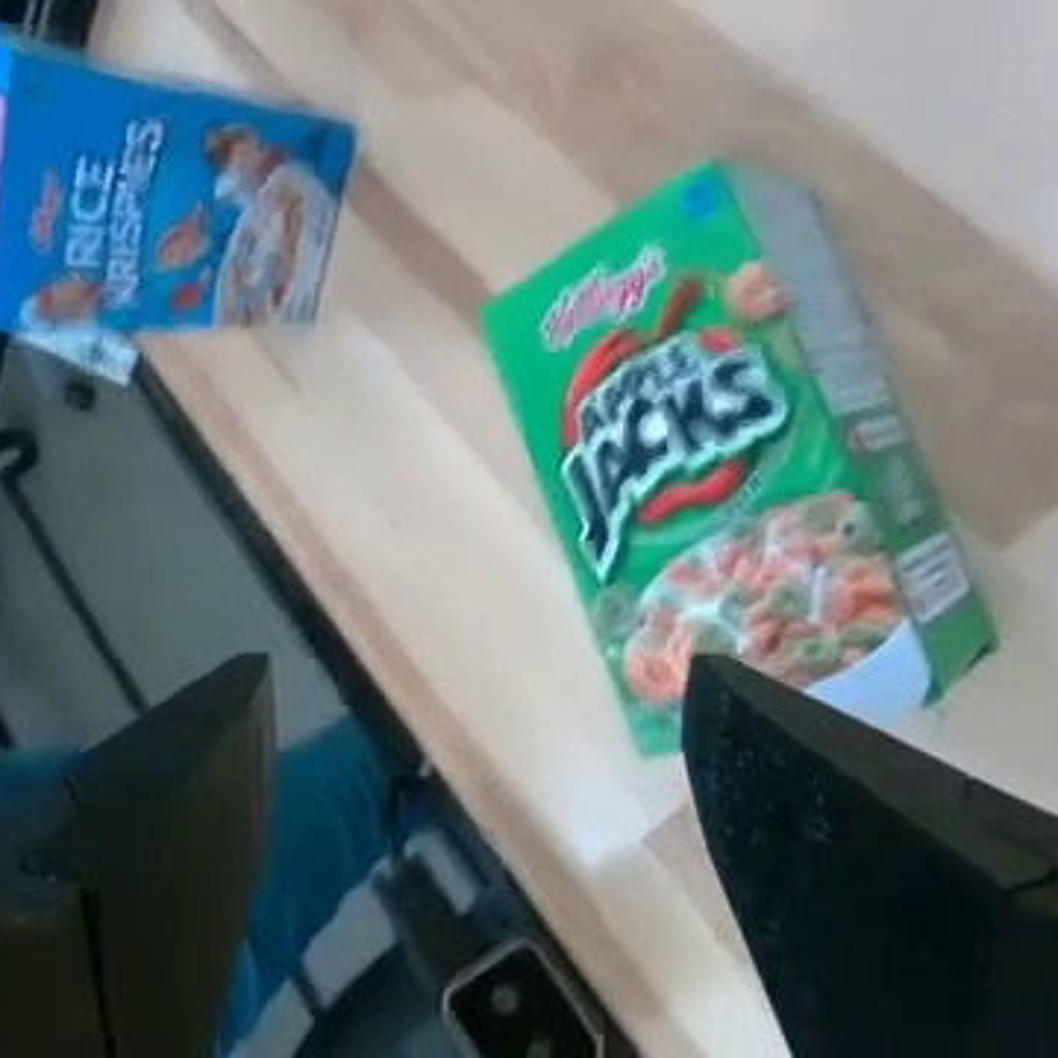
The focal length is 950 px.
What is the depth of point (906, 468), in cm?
20.3
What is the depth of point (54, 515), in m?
2.24
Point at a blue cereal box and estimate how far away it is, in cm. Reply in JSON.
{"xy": [139, 192], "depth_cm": 27.7}
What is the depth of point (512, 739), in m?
0.31
